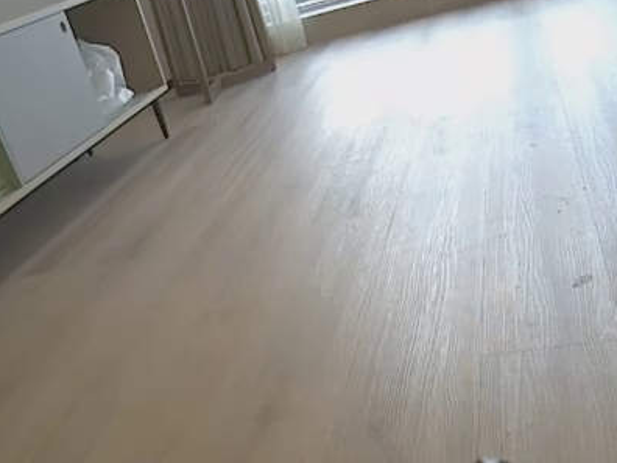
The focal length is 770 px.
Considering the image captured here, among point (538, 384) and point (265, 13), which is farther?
point (265, 13)

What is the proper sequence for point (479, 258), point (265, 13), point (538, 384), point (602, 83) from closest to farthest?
point (538, 384) < point (479, 258) < point (602, 83) < point (265, 13)

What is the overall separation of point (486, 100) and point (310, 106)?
647mm

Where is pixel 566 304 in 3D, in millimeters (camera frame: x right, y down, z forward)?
(349, 100, 1042)

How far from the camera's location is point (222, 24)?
125.99 inches

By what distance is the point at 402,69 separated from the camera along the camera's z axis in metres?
2.584

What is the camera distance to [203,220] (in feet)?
5.860

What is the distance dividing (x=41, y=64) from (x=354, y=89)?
3.203 ft

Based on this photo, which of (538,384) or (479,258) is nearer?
(538,384)

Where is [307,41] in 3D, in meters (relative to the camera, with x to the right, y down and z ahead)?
(-0.002, -0.795, 3.466)

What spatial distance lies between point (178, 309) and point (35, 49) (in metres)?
0.919

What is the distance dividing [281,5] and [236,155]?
4.480ft

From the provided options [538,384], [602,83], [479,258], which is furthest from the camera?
[602,83]

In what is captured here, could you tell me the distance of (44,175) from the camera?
1918 mm

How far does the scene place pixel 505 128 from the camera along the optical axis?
1.772 meters

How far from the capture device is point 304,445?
907 mm

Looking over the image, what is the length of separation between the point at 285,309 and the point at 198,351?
159 millimetres

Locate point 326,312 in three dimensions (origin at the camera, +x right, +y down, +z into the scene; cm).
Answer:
(2.9, 12.8, 120.6)

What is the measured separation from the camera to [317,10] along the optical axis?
3460mm

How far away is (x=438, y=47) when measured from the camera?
107.88 inches

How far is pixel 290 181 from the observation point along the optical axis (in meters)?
1.864

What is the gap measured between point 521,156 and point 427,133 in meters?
0.357
